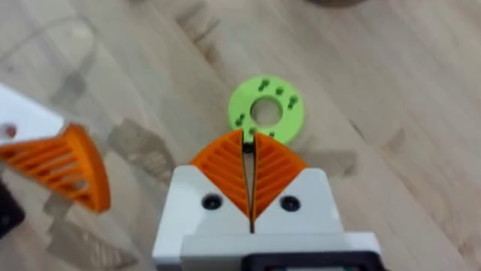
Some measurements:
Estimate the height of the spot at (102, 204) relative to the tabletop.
161 millimetres
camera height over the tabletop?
336 millimetres
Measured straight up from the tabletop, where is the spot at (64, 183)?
165 millimetres
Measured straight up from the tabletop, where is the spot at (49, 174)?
168 millimetres
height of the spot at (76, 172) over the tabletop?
166 millimetres
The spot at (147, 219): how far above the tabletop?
0 millimetres
